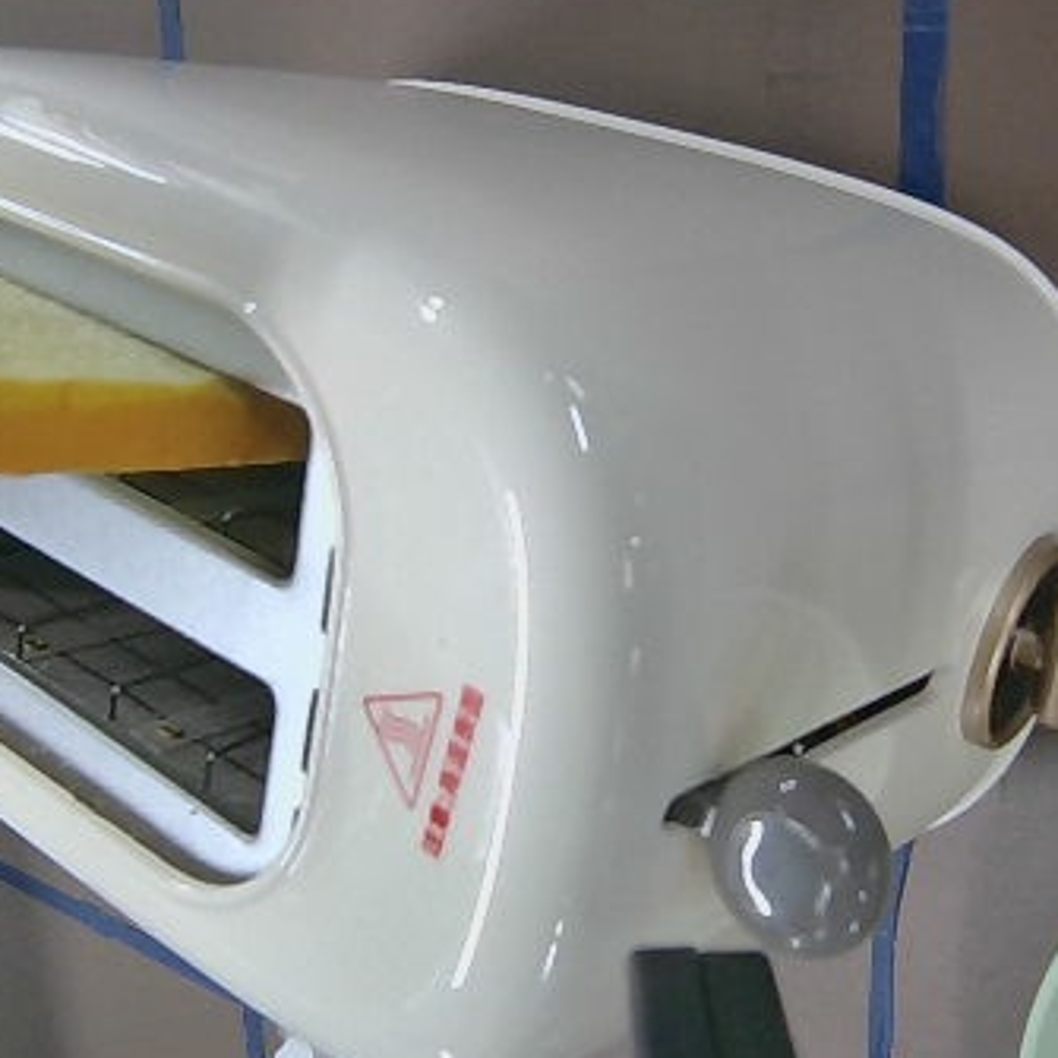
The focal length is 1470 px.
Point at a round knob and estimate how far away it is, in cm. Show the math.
Pixel: (797, 841)
Opposite edges: (781, 757), (820, 952)
Size in the image = sqrt((820 - 781)^2 + (952 - 757)^2) = 199 px
Physical size ≈ 2.4 cm
Depth = focal length * physical size / size in the image = 1470 * 2.4 / 199 = 17.7 cm
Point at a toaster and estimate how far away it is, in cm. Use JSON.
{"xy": [658, 576], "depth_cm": 17.0}
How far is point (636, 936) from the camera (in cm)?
18.7
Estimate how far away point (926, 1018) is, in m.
0.35
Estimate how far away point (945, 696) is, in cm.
24.3
